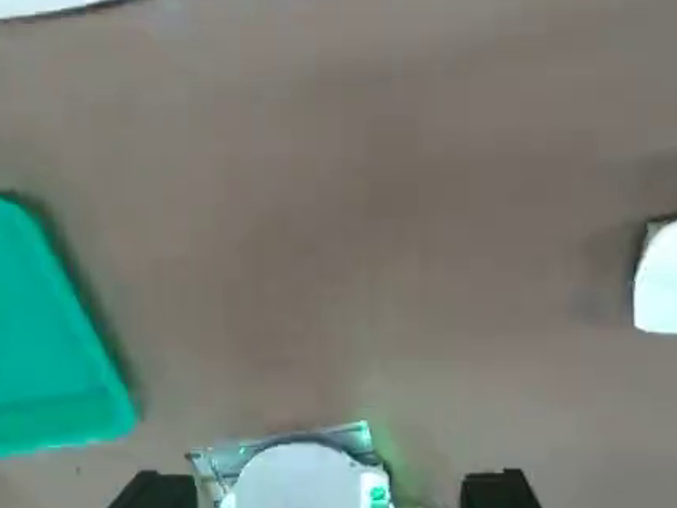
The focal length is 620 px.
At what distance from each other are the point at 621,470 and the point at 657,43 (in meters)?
0.448

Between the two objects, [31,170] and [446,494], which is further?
[446,494]

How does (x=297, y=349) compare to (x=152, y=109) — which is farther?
(x=297, y=349)

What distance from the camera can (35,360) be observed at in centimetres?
59.8

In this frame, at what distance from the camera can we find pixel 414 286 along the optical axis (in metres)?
0.545

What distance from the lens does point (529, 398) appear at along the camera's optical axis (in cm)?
60.2

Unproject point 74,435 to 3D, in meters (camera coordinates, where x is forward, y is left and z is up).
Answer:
(0.612, 0.260, -0.179)

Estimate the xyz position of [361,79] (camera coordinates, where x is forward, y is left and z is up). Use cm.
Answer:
(46.4, -1.8, 12.9)

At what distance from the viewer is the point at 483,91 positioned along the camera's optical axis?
0.464 meters

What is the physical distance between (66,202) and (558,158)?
15.74 inches

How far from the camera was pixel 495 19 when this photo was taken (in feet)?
1.445

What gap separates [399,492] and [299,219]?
13.71 inches

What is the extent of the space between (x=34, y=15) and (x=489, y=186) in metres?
0.357

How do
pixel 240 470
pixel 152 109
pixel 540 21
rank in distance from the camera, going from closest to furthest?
pixel 540 21 → pixel 152 109 → pixel 240 470

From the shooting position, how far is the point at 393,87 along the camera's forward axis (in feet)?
1.526

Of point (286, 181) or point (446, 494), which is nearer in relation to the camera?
point (286, 181)

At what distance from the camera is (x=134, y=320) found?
574 millimetres

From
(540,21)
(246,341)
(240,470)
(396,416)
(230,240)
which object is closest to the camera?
(540,21)

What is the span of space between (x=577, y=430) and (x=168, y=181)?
0.469 metres

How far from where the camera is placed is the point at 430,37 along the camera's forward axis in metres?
0.448

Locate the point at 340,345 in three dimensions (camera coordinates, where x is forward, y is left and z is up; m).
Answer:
(0.579, -0.003, -0.087)

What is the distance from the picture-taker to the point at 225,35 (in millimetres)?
454

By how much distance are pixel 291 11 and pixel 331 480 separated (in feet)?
1.406
